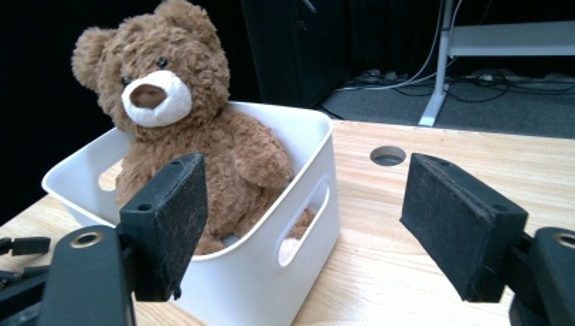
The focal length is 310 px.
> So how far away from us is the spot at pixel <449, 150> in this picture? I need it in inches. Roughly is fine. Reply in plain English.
17 inches from the camera.
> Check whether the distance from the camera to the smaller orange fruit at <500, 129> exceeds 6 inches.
This photo doesn't show any smaller orange fruit.
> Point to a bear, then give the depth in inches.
<187, 121>, 12 inches
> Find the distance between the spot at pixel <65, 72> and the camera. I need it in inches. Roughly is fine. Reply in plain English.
The spot at pixel <65, 72> sits about 42 inches away.
